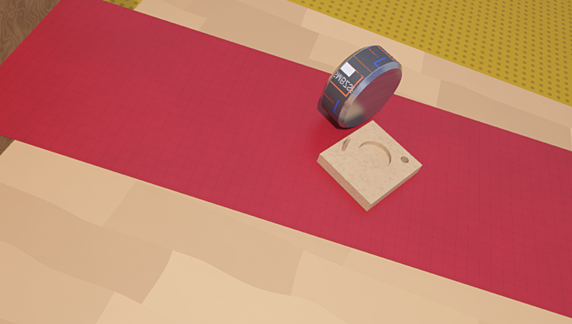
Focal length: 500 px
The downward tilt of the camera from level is 52°.
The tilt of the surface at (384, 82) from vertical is 0°.
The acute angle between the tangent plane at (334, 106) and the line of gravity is 4°.
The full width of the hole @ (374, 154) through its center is 1.4 inches.
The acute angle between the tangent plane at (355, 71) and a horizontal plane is 35°.
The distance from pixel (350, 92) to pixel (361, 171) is 3.0 inches.
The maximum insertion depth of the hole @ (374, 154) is 0.2 inches.
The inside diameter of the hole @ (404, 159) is 0.3 inches.
